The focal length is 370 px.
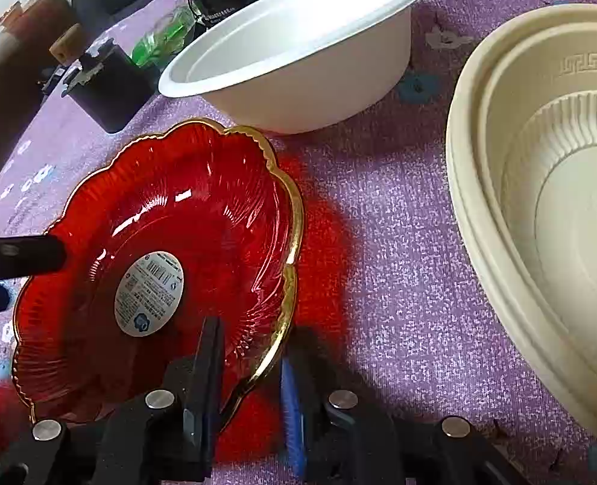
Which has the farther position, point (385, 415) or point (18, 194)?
point (18, 194)

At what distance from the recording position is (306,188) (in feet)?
0.515

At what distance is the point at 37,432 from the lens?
2.17 inches

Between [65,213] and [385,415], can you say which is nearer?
[385,415]

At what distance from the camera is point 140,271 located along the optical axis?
0.544 feet

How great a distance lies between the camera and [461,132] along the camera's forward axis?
83 mm

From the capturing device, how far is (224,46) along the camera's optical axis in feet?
0.602

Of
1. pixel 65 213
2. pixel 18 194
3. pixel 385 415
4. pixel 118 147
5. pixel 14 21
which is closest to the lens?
pixel 385 415

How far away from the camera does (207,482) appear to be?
0.358 feet

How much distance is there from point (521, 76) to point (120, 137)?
0.846 feet

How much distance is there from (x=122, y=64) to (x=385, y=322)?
0.854ft

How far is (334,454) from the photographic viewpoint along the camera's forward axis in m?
0.067

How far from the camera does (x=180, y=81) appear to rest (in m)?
0.156

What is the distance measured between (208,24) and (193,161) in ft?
0.524

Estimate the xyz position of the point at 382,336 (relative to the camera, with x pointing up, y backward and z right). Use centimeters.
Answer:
(-3.0, -11.6, 2.8)

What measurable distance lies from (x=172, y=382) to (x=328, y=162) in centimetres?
11.2

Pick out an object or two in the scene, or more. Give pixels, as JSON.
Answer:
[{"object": "red glass plate", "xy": [178, 207]}]

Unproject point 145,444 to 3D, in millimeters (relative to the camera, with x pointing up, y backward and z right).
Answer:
(-40, -60, -28)
